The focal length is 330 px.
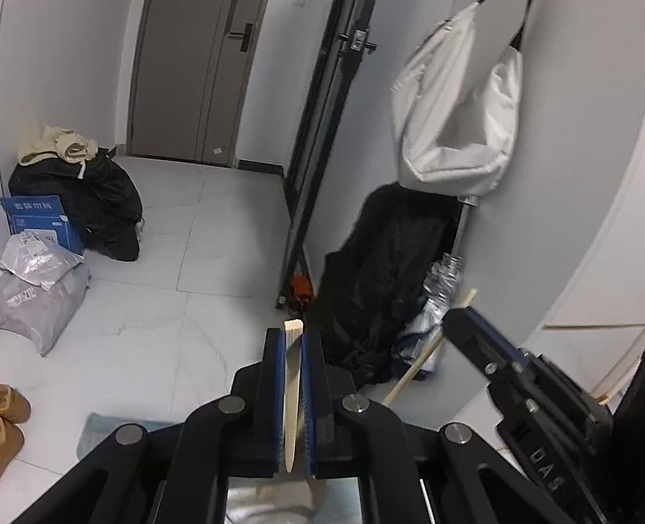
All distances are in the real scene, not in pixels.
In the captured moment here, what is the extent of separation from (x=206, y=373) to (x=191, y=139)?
1.871 m

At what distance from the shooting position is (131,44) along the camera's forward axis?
159.0 centimetres

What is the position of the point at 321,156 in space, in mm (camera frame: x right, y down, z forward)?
(0, -302, 910)

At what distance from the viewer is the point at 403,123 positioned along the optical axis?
41.1 centimetres

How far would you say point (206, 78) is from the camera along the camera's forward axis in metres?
1.935

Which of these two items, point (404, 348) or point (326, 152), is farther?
point (326, 152)

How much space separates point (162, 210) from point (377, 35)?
1.354 meters

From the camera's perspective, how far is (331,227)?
1187mm

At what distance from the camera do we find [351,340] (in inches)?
22.85

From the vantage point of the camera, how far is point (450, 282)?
502mm

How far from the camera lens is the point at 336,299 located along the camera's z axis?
586 millimetres

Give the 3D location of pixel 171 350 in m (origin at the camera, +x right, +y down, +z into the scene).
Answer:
(-0.475, 0.284, 0.947)

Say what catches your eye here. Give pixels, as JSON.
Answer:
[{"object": "chopstick", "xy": [291, 402]}]

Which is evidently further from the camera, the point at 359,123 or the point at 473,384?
the point at 359,123

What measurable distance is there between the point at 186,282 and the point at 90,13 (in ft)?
4.903

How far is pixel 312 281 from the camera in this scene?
53.11 inches

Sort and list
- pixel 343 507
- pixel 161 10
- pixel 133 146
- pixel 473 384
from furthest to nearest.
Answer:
1. pixel 133 146
2. pixel 161 10
3. pixel 473 384
4. pixel 343 507

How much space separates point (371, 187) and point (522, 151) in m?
0.532
